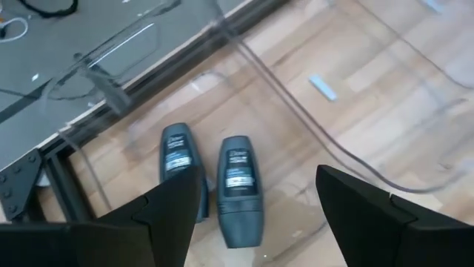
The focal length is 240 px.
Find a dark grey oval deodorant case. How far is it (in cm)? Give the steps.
Pixel: (239, 182)
Opposite edges: (236, 136), (242, 247)
Size in pixels = sqrt((242 - 236)**2 + (247 - 136)**2) = 111 px
Physical size ~ 10.6 cm
Depth = focal length * physical size / size in pixels = 240 * 10.6 / 111 = 22.9 cm
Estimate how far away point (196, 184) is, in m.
0.095
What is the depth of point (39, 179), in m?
0.277
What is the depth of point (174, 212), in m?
0.073
